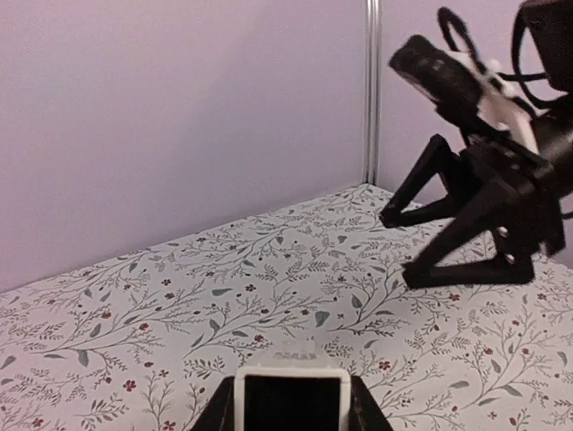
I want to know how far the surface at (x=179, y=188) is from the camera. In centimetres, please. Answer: ~65.4 cm.
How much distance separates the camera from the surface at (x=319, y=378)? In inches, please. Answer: ~3.0 in.
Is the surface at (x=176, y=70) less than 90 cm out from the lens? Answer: Yes.
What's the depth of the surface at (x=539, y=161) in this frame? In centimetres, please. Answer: ~16.6 cm.
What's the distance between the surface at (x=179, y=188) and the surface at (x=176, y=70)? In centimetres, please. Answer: ~23.0 cm.
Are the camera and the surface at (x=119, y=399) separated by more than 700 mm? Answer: No.
